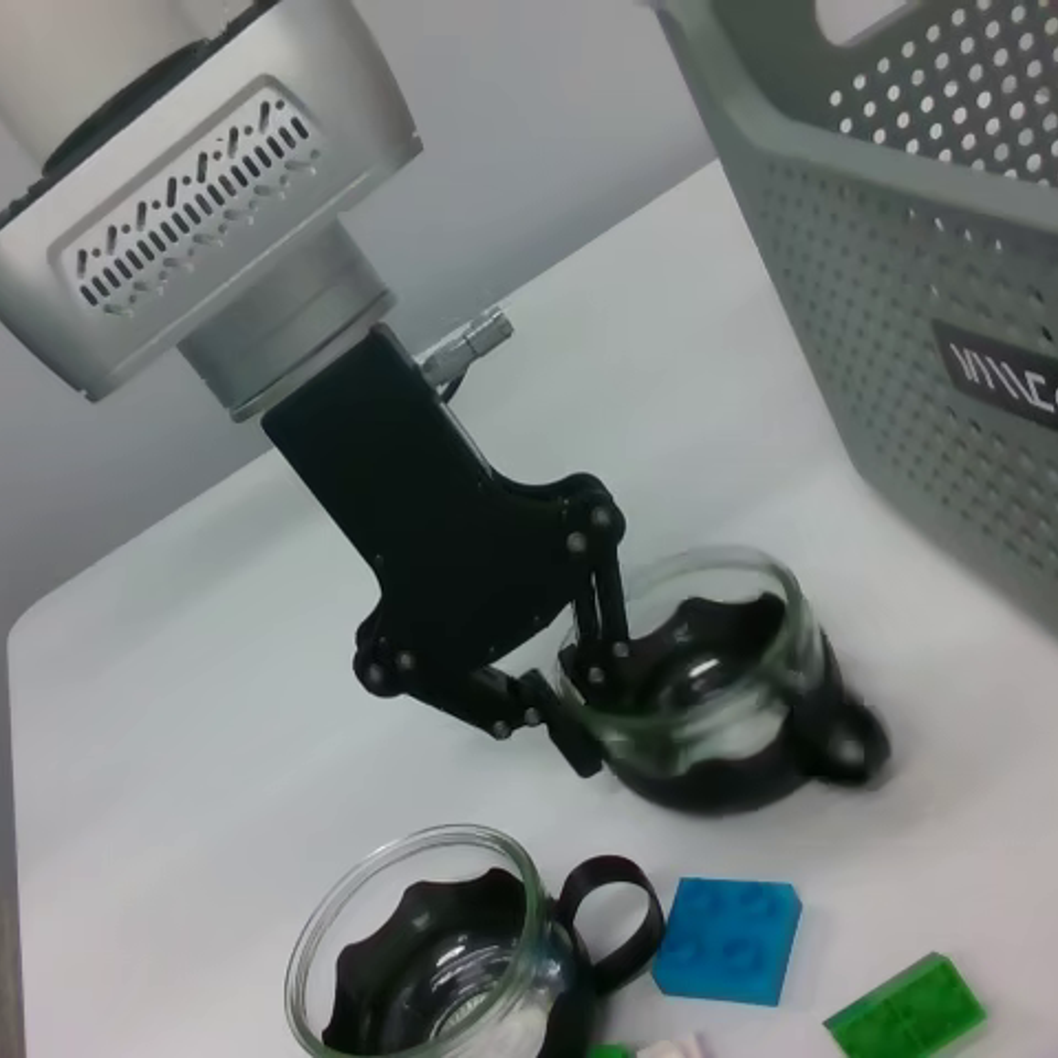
If the blue block at (730, 931) tows the green block at (926, 1008) behind it, which way is the pair heading in the image, left or right?
left
A list of the two items meant to run from right to left was accidentally written left to right. Which item heads that mistaken list, the blue block at (730, 931) or the green block at (926, 1008)?
the blue block
